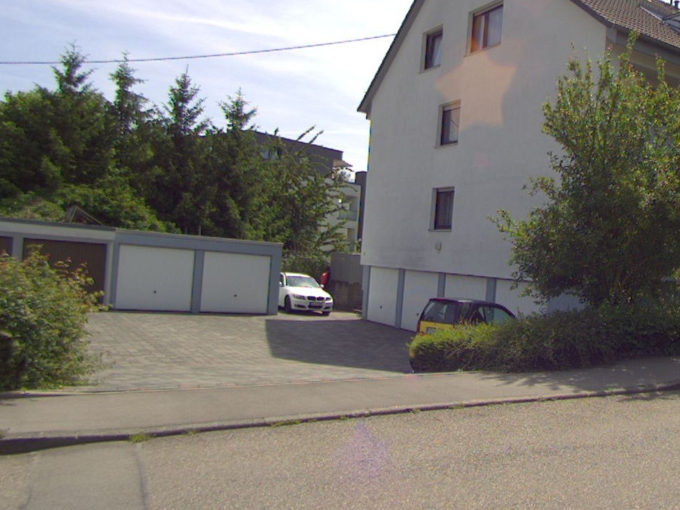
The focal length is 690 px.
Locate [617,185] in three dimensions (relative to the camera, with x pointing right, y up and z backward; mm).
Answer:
(3774, 913, -8886)

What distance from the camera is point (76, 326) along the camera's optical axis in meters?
8.33

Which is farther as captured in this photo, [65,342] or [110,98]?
[110,98]

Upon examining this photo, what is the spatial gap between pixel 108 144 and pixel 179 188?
3.15 m

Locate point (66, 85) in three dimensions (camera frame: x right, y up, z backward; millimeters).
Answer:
(-10282, 6244, -28345)

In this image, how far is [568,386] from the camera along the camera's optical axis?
736cm

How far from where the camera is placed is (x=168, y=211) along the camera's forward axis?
3060 centimetres

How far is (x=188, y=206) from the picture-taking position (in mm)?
31015

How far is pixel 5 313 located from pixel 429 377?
14.2ft

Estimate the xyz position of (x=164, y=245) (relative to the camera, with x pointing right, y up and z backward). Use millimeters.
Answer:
(-5651, 295, -23824)

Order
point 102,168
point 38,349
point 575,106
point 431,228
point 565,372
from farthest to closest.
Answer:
point 102,168, point 431,228, point 575,106, point 565,372, point 38,349

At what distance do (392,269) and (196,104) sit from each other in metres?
12.7

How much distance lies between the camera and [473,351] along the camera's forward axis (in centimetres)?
959

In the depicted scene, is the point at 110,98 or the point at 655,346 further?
the point at 110,98

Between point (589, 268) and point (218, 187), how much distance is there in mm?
23467

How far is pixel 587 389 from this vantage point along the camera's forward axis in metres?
7.31

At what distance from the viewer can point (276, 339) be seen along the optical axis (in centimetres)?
1711

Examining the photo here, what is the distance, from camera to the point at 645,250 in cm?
988

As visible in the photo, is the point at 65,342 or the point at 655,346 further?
the point at 655,346

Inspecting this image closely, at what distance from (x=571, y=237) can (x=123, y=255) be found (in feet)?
54.8

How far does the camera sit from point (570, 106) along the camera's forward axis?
10.3m

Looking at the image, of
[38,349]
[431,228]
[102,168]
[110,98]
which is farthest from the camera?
[110,98]

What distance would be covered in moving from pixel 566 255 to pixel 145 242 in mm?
16534
